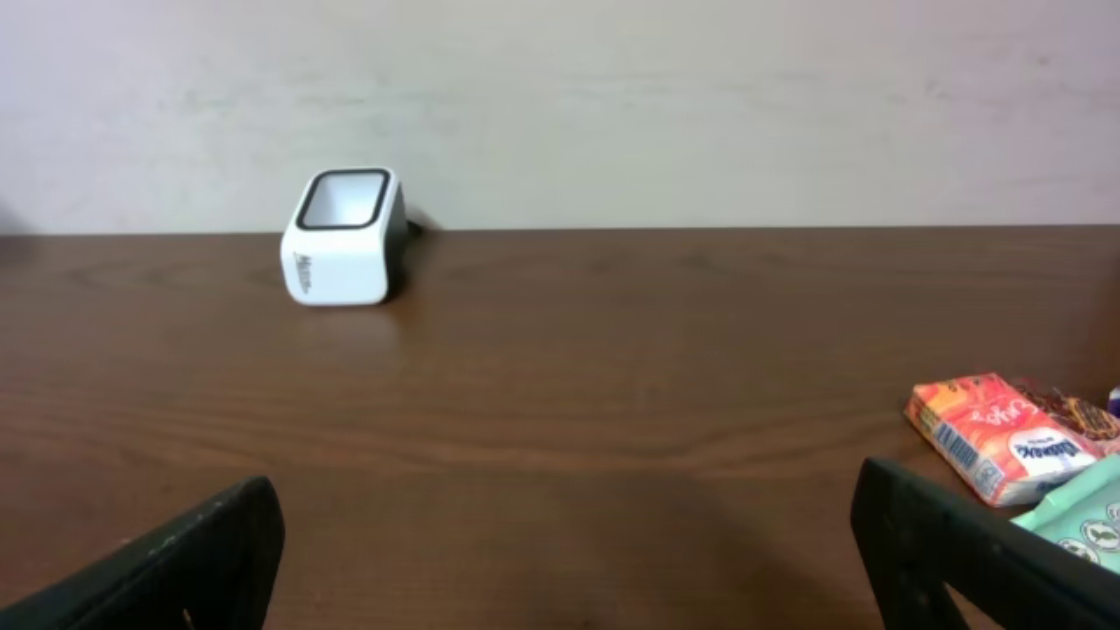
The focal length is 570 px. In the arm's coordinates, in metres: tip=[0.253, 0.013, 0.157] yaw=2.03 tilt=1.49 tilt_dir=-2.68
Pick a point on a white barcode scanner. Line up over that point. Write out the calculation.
White barcode scanner: pixel (343, 242)
Where the gripper would land: below the picture
Offset right in the picture ≈ -0.179 m
Offset up in the picture ≈ 0.369 m
Picture right, in the arm's axes = (cos(yaw), sin(yaw)) = (cos(2.03), sin(2.03)) = (-0.443, 0.896)
Picture up, in the arm's axes = (-sin(yaw), cos(yaw)) = (-0.896, -0.443)
Move = offset right × picture right + offset up × picture up = -0.179 × (-0.443, 0.896) + 0.369 × (-0.896, -0.443) = (-0.251, -0.324) m
Goal = tip + move = (0.253, 0.013) + (-0.251, -0.324) = (0.002, -0.311) m
Length of the move = √((-0.251)² + (-0.324)²) = 0.410 m
Lined up already (within 0.02 m)? 0.410 ≥ 0.02, so no
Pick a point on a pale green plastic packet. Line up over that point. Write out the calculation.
Pale green plastic packet: pixel (1075, 517)
Where the gripper would land: below the picture
Offset right in the picture ≈ 0.231 m
Offset up in the picture ≈ 0.115 m
Picture right, in the arm's axes = (cos(yaw), sin(yaw)) = (cos(2.03), sin(2.03)) = (-0.443, 0.896)
Picture up, in the arm's axes = (-sin(yaw), cos(yaw)) = (-0.896, -0.443)
Move = offset right × picture right + offset up × picture up = 0.231 × (-0.443, 0.896) + 0.115 × (-0.896, -0.443) = (-0.205, 0.156) m
Goal = tip + move = (0.253, 0.013) + (-0.205, 0.156) = (0.048, 0.169) m
Length of the move = √((-0.205)² + 0.156²) = 0.258 m
Lined up already (within 0.02 m)? 0.258 ≥ 0.02, so no
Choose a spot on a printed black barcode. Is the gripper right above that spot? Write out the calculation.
Printed black barcode: pixel (951, 440)
Where the gripper would land: below the picture
Offset right in the picture ≈ 0.211 m
Offset up in the picture ≈ 0.172 m
Picture right, in the arm's axes = (cos(yaw), sin(yaw)) = (cos(2.03), sin(2.03)) = (-0.443, 0.896)
Picture up, in the arm's axes = (-sin(yaw), cos(yaw)) = (-0.896, -0.443)
Move = offset right × picture right + offset up × picture up = 0.211 × (-0.443, 0.896) + 0.172 × (-0.896, -0.443) = (-0.248, 0.113) m
Goal = tip + move = (0.253, 0.013) + (-0.248, 0.113) = (0.005, 0.126) m
Length of the move = √((-0.248)² + 0.113²) = 0.273 m
Lined up (within 0.02 m)? 0.273 ≥ 0.02, so no
